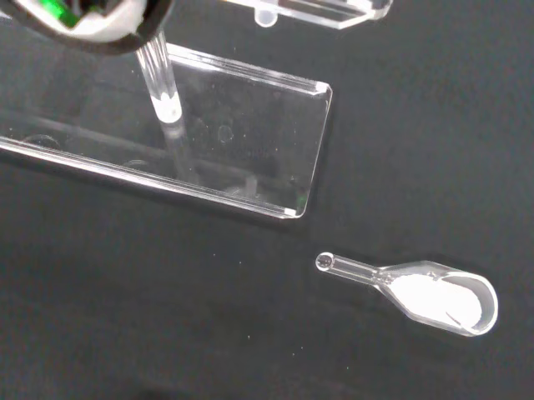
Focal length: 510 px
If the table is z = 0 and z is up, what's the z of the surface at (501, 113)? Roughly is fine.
0 millimetres
